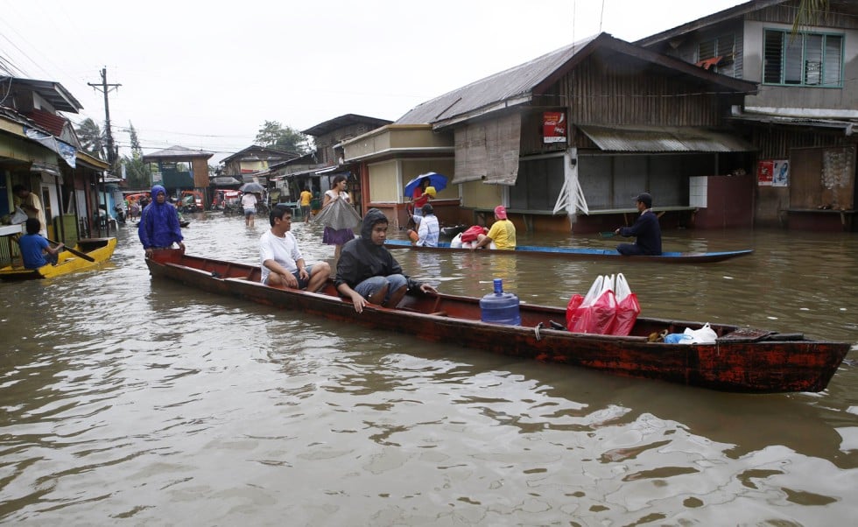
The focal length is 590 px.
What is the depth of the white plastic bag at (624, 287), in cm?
531.6
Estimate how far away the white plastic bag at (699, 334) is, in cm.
454.3
